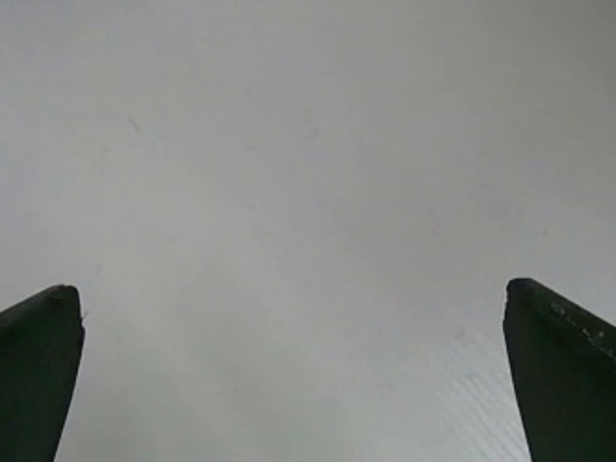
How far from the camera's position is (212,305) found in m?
0.37

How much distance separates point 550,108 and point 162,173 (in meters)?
0.21

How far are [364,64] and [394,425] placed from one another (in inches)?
7.49

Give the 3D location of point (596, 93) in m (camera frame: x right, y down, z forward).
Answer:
(0.152, -0.072, 0.381)

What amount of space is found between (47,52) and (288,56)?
0.461 feet

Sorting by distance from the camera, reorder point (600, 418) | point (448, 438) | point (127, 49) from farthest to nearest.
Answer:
point (127, 49) → point (448, 438) → point (600, 418)

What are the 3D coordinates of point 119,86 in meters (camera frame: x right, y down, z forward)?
(-0.105, -0.081, 0.409)

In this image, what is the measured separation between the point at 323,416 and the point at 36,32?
0.27 meters

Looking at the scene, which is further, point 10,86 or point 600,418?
point 10,86

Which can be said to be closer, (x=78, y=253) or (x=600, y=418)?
(x=600, y=418)

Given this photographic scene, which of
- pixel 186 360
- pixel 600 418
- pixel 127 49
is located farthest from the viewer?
pixel 127 49

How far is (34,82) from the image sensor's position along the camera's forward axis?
0.41 metres

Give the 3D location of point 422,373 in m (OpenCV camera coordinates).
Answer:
(0.054, 0.067, 0.347)

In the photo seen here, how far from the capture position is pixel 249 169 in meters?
0.39

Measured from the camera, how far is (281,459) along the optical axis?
1.122 ft

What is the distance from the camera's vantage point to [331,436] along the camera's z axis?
343 millimetres

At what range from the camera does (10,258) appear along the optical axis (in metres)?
0.38

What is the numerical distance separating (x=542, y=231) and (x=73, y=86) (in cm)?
26.6

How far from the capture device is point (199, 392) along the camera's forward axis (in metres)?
0.35

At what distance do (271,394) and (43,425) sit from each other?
226mm

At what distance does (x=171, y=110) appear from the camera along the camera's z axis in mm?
401

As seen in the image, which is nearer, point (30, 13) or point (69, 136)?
point (69, 136)

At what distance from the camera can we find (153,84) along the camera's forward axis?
0.41 metres
